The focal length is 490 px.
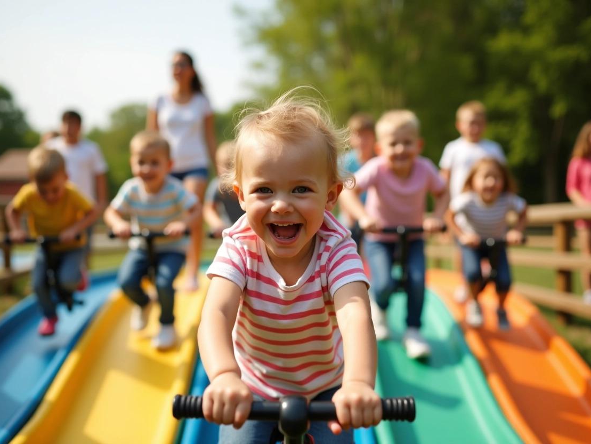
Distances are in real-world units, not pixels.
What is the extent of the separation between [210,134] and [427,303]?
8.62 ft

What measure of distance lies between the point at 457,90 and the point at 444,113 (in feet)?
3.19

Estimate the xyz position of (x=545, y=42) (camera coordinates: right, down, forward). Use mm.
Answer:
(8977, -6444, 17717)

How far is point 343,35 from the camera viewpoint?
20.7 meters

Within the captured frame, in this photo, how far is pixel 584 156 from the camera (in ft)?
19.9

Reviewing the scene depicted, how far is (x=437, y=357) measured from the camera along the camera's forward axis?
3.49 m

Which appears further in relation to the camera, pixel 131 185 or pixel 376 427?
pixel 131 185

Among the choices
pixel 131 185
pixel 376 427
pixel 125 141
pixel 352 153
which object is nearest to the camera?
pixel 376 427

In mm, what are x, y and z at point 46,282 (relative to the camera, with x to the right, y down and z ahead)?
(-1858, 451, 3619)

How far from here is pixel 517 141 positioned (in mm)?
18645

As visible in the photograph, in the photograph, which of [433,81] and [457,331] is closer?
[457,331]

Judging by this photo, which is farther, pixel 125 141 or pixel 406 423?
pixel 125 141

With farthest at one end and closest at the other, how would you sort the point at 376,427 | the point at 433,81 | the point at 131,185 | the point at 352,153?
the point at 433,81 > the point at 352,153 > the point at 131,185 > the point at 376,427

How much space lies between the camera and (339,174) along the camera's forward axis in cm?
185

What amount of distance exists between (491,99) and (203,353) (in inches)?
765

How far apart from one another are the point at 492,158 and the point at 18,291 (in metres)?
6.88

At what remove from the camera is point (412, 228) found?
331 cm

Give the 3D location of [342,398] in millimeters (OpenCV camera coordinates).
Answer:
(128, 479, 1332)

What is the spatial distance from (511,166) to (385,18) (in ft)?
26.2

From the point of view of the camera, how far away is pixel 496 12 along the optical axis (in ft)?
67.4

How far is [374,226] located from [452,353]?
45.1 inches

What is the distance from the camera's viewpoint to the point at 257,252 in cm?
186

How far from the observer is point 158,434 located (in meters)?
2.49
